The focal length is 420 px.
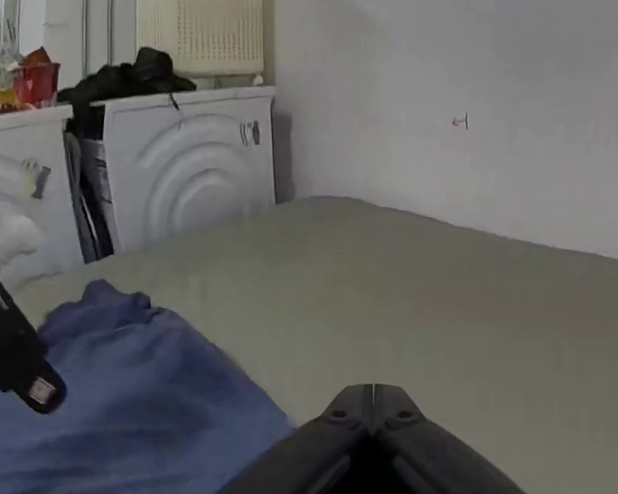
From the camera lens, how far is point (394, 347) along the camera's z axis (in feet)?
1.83

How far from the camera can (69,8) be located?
1437 millimetres

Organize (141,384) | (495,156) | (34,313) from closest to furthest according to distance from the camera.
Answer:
(141,384), (34,313), (495,156)

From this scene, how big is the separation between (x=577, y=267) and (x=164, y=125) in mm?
1049

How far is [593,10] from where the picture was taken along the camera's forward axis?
0.68m

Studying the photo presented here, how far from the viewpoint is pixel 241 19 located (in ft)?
4.04

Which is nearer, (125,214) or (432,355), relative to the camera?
(432,355)

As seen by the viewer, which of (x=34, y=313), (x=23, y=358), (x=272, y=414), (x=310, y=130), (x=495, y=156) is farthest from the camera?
(x=310, y=130)

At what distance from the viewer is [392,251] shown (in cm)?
88.5

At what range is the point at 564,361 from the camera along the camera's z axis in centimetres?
47.4

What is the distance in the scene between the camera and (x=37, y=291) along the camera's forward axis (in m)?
0.73

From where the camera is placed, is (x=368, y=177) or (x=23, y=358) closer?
(x=23, y=358)

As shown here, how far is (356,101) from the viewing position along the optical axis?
1.21 m

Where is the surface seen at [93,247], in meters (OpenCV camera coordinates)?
(-0.566, 0.012, 1.019)

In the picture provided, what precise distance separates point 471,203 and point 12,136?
44.69 inches

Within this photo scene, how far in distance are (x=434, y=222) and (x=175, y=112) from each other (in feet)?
2.48

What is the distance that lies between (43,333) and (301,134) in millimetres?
1074

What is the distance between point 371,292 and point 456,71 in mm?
642

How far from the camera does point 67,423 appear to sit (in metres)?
0.42

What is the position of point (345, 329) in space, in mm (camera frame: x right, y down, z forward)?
(52, 122, 609)

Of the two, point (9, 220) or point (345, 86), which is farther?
point (345, 86)

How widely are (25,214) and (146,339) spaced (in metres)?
0.53

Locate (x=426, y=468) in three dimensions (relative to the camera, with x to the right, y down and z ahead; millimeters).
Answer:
(21, 44, 72)
